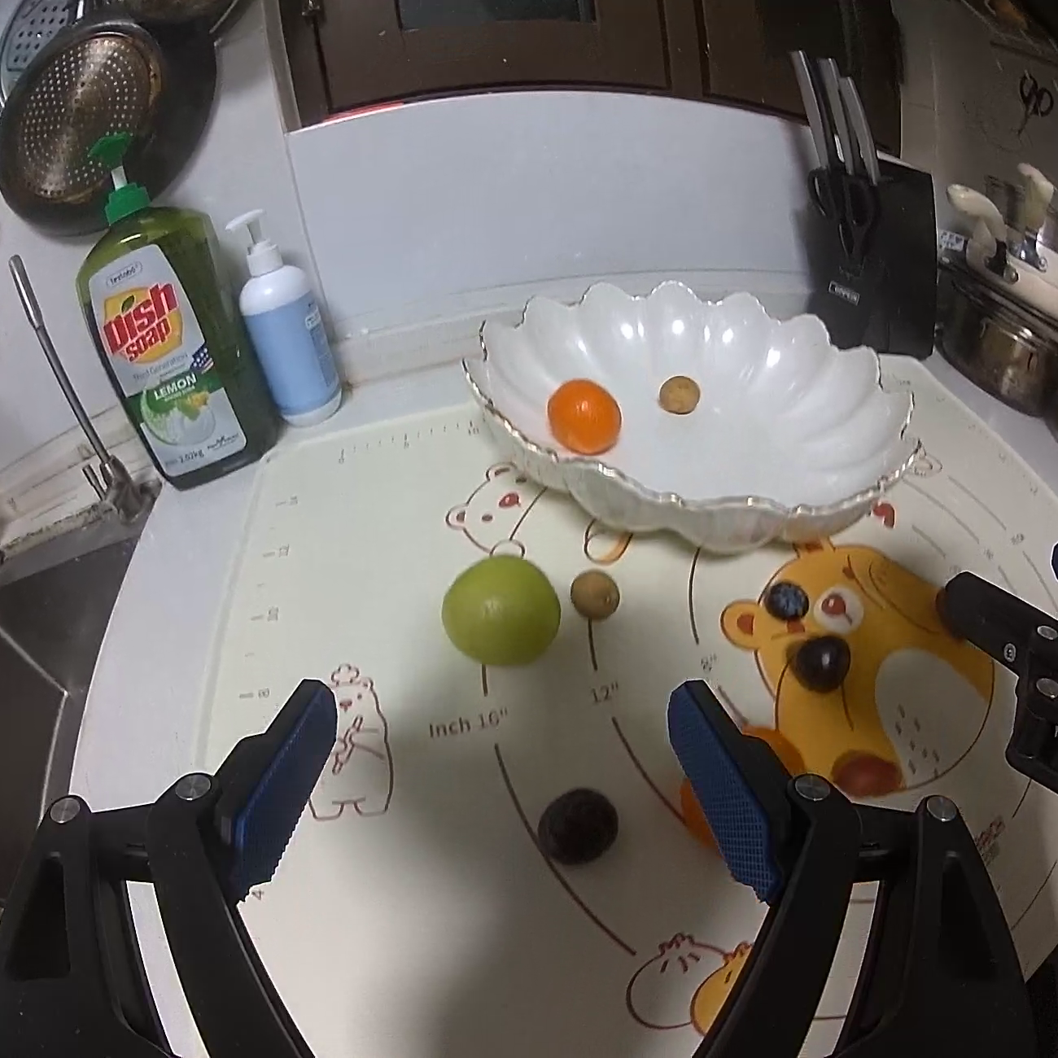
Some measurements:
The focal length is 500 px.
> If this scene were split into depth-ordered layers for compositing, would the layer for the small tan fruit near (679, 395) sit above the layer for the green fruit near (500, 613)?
no
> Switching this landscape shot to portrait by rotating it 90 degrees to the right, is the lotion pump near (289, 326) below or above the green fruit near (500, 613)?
above
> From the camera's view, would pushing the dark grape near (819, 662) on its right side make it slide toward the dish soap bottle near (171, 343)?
yes
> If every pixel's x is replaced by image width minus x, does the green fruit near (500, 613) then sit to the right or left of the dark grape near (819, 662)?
right
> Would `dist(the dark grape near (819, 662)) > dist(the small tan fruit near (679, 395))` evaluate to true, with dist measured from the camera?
no
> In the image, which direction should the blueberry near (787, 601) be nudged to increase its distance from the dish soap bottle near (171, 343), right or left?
right
